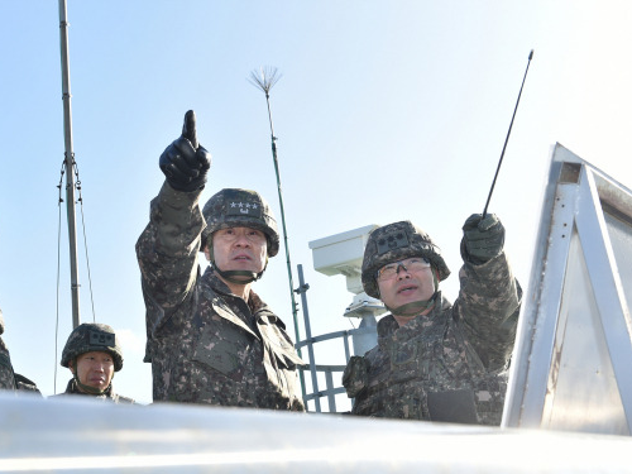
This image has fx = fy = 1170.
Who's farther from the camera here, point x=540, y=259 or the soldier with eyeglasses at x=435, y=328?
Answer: soldier with eyeglasses at x=435, y=328
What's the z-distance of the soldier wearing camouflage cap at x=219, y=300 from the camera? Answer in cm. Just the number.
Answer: 339.8
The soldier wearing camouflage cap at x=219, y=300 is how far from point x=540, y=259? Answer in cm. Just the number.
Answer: 145.1
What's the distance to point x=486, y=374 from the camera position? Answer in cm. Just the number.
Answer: 363.4
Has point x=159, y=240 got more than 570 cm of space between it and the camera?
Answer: nope
